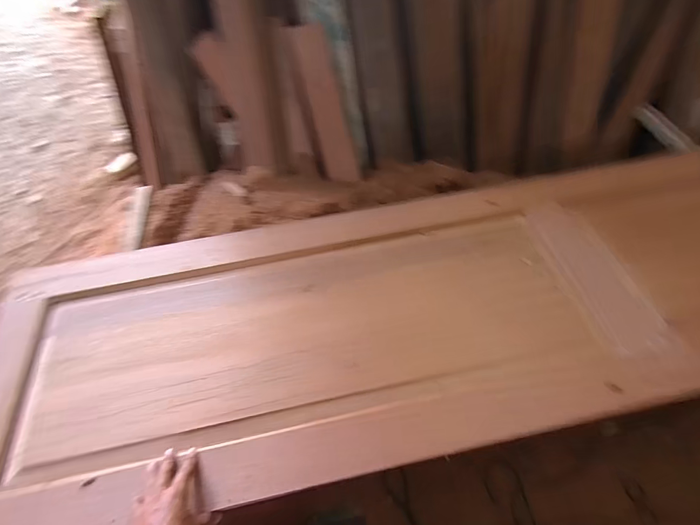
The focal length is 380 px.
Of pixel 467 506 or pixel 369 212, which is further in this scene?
pixel 467 506

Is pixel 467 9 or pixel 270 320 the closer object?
pixel 270 320

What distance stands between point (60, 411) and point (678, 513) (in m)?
1.851

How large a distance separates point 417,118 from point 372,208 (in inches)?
15.14

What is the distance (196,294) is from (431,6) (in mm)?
1033

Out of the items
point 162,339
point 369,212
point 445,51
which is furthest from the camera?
point 445,51

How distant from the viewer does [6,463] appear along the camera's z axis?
67.8 cm

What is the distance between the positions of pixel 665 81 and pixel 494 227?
868 mm

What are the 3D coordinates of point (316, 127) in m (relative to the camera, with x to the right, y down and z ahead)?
(-0.105, -0.424, 1.182)

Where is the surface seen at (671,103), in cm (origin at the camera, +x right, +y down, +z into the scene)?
(106.1, -52.3, 123.8)

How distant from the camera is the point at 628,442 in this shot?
4.587 ft

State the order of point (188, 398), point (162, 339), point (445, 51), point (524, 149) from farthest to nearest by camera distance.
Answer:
1. point (524, 149)
2. point (445, 51)
3. point (162, 339)
4. point (188, 398)

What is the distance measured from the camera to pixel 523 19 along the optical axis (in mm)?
1182

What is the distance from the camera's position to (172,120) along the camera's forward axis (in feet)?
4.088

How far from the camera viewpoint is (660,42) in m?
1.140

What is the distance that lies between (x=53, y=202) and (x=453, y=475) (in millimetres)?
2200

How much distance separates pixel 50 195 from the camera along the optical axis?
6.171 feet

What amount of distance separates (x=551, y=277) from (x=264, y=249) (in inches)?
27.44

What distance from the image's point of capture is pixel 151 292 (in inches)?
33.75

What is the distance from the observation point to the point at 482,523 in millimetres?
1235

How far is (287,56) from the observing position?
110.0 centimetres

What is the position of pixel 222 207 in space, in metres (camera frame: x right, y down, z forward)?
(-0.384, -0.166, 1.134)

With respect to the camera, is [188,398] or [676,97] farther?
[676,97]
